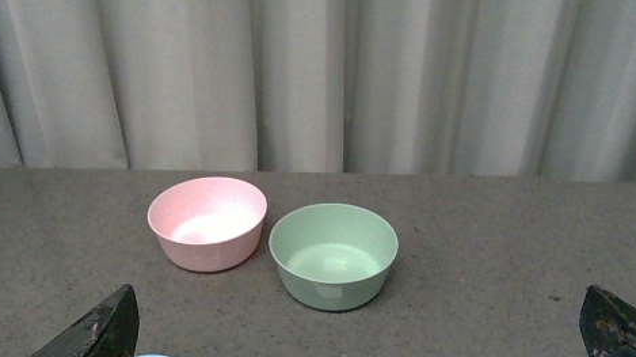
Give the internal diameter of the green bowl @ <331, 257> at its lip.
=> 113 mm.
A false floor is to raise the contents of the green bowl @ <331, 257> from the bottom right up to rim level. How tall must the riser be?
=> 45 mm.
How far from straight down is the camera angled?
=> 60°.
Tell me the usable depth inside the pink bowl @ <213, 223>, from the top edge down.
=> 45 mm.
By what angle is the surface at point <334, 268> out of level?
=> 6°.
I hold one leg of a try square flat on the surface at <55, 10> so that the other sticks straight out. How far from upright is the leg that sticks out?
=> 83°.
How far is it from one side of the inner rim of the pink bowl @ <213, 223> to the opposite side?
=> 115 mm.
